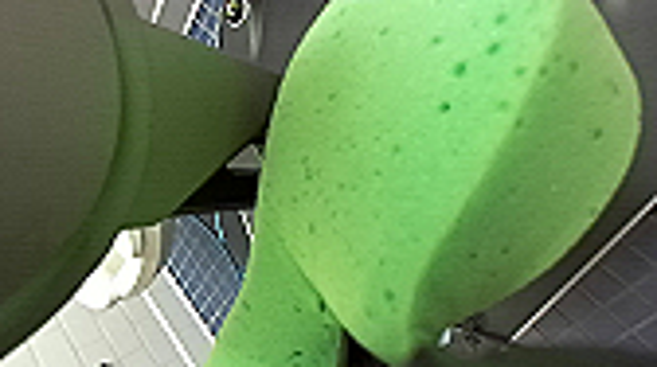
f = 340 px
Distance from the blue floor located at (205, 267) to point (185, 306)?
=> 16.7 centimeters
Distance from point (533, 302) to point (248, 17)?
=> 57.1 centimeters
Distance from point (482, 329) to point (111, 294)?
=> 60.4 centimeters
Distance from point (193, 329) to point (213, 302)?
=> 10.5 centimeters
